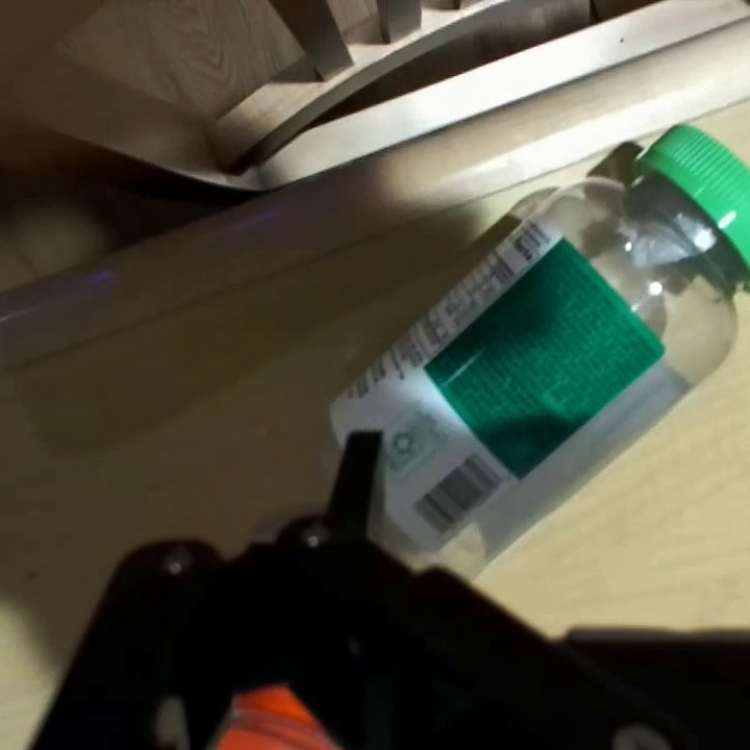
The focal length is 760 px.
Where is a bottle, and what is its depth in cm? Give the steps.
Position in the image: (552, 357)
Endpoints: (479, 264), (638, 437)
Apparent size = √((638 - 479)² + (437 - 264)²) = 235 px
Real size ≈ 7.4 cm
Depth = focal length × real size / apparent size = 760 × 7.4 / 235 = 23.9 cm
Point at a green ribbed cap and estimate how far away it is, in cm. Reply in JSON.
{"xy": [696, 163], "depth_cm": 22.9}
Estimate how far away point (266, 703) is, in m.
0.34
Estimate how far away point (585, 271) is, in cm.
22.6
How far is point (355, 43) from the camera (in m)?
0.48
